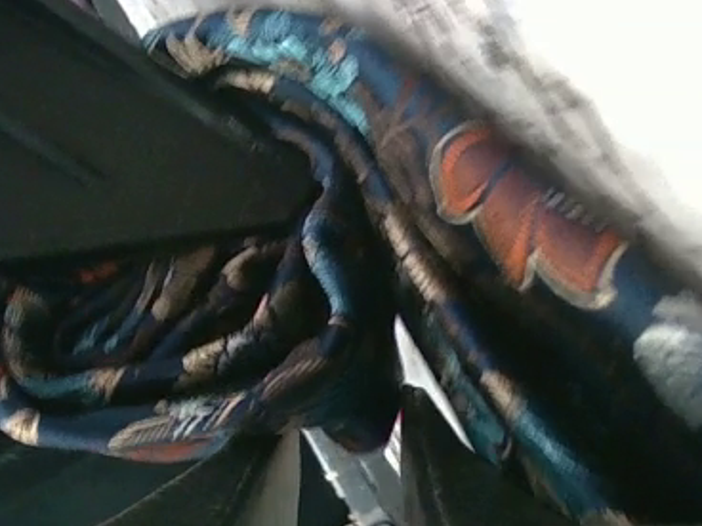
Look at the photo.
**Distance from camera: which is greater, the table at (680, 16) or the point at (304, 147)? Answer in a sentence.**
The point at (304, 147) is the more distant one.

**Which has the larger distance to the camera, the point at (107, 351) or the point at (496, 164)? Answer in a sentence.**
That's the point at (107, 351).

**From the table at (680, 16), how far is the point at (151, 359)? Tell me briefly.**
Best guess: 9.6 cm.

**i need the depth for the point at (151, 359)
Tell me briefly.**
Approximately 12.2 cm.

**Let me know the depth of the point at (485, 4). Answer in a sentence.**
The point at (485, 4) sits about 7.3 cm away.

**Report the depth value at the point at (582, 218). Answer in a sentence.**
The point at (582, 218) sits about 7.3 cm away.

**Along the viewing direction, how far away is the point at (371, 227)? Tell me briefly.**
About 11.8 cm.

